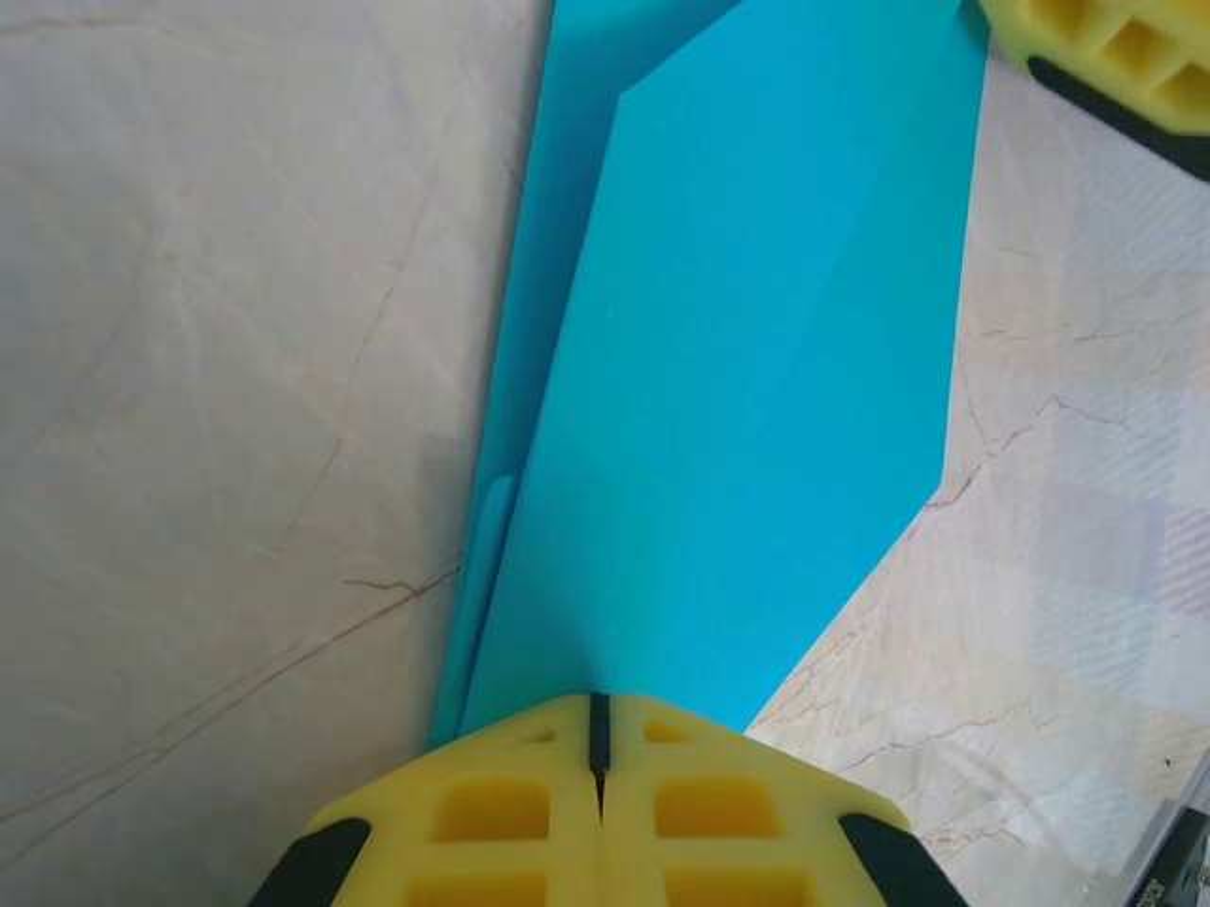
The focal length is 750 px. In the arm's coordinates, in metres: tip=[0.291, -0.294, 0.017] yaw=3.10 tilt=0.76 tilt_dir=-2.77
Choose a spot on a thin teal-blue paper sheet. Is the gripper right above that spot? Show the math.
Thin teal-blue paper sheet: pixel (738, 444)
Going straight down, the gripper lands at: (586, 728)
Offset right in the picture ≈ 0.026 m
Offset up in the picture ≈ 0.034 m
Picture right, in the arm's axes = (cos(yaw), sin(yaw)) = (cos(3.10), sin(3.10)) = (-0.999, 0.042)
Picture up, in the arm's axes = (-sin(yaw), cos(yaw)) = (-0.042, -0.999)
Move = offset right × picture right + offset up × picture up = 0.026 × (-0.999, 0.042) + 0.034 × (-0.042, -0.999) = (-0.027, -0.033) m
Goal = tip + move = (0.291, -0.294) + (-0.027, -0.033) = (0.264, -0.327) m
Length of the move = √((-0.027)² + (-0.033)²) = 0.043 m
Lined up (within 0.02 m)? 0.043 ≥ 0.02, so no
